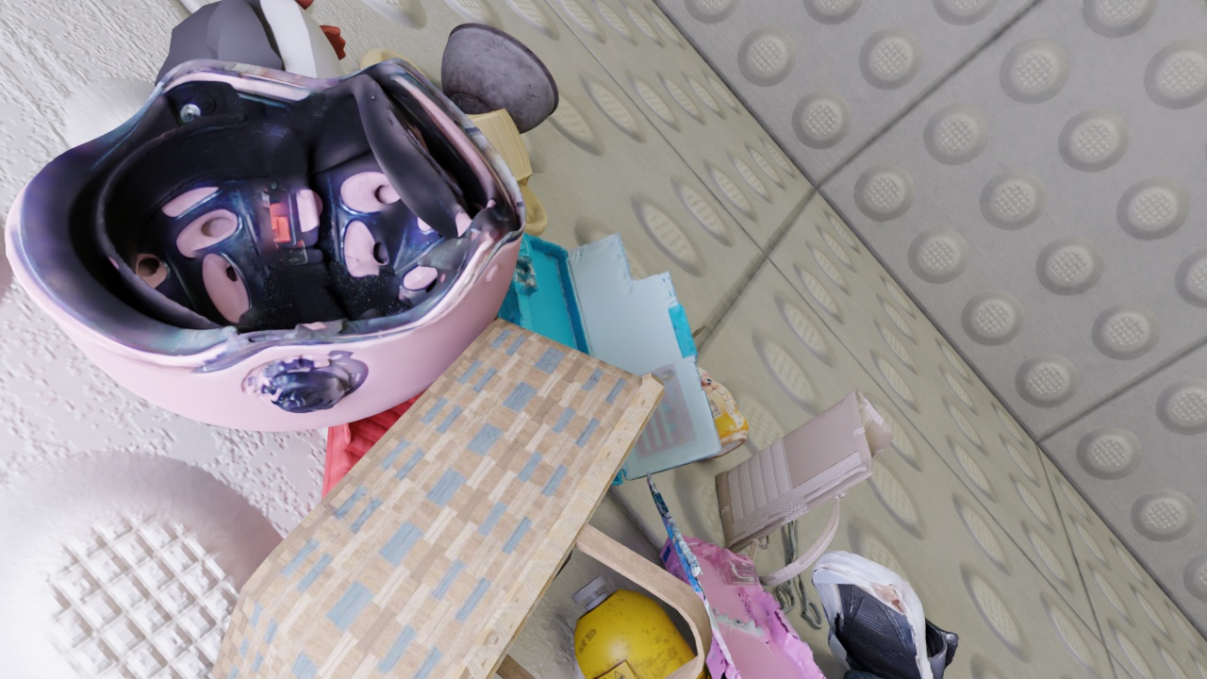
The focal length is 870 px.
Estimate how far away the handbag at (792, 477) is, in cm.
80.4
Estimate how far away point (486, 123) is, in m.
0.874
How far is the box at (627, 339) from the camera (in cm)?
74.8
